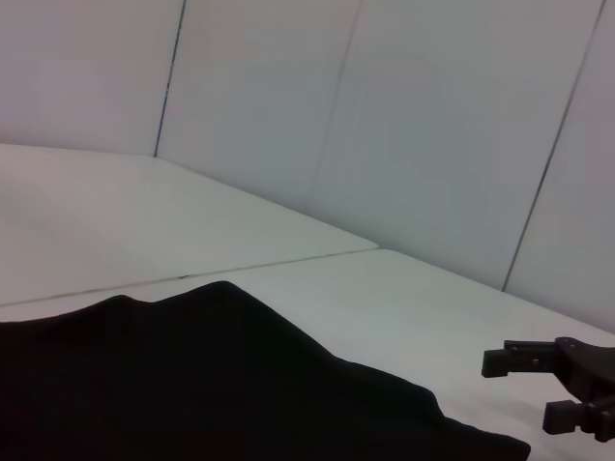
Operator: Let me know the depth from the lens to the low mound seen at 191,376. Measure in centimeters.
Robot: 39.2 cm.
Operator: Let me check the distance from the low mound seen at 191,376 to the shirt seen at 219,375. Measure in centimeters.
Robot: 2.0 cm.
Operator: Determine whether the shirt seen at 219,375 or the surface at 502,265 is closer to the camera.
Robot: The shirt seen at 219,375.
